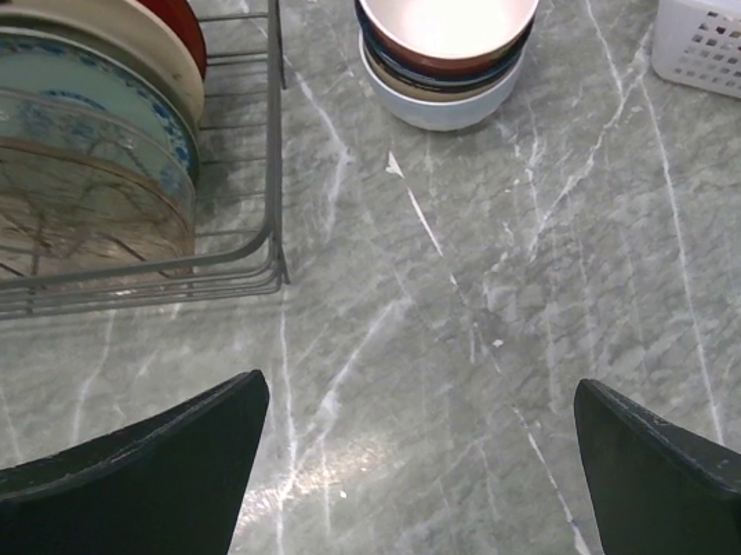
- The rack at column 235, row 176 moves left: farther from gripper?
A) Yes B) No
- A)
- Which horizontal direction in the frame leads the rack at column 235, row 176 to the bowl at column 443, row 32?
A) right B) left
- A)
- The rack at column 235, row 176 remains still. In the picture, must the bowl at column 443, row 32 travel down or up to get to it?
A) down B) up
- A)
